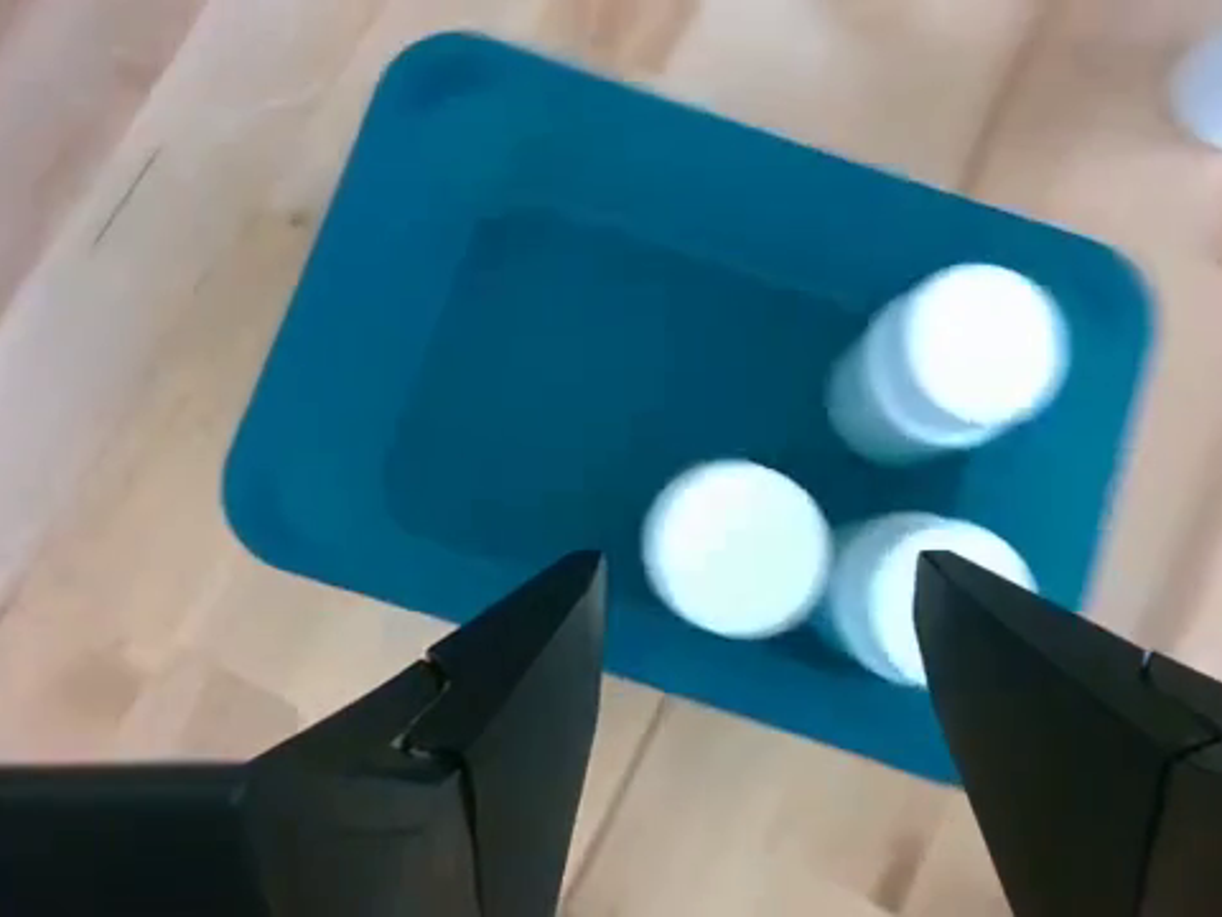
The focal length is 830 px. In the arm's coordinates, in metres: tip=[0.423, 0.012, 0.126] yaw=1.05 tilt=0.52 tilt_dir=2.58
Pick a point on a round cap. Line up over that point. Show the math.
Round cap: at (737, 531)
Going straight down, the gripper lands at: (744, 591)
Offset right in the image ≈ -0.001 m
Offset up in the image ≈ 0.012 m
Image right, in the arm's axes = (cos(yaw), sin(yaw)) = (cos(1.05), sin(1.05)) = (0.498, 0.867)
Image up, in the arm's axes = (-sin(yaw), cos(yaw)) = (-0.867, 0.498)
Move = offset right · image right + offset up · image up = -0.001 · (0.498, 0.867) + 0.012 · (-0.867, 0.498) = (-0.011, 0.005) m
Goal = tip + move = (0.423, 0.012) + (-0.011, 0.005) = (0.412, 0.017) m
Length of the move = √((-0.011)² + 0.005²) = 0.012 m
Lined up already (within 0.02 m)? 0.012 < 0.02, so yes
